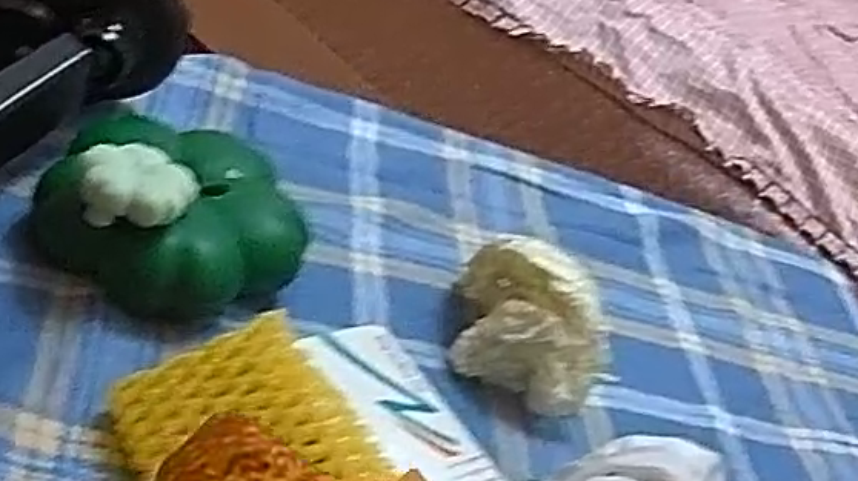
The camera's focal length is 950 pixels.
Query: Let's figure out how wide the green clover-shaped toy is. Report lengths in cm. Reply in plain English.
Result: Maybe 9.4 cm.
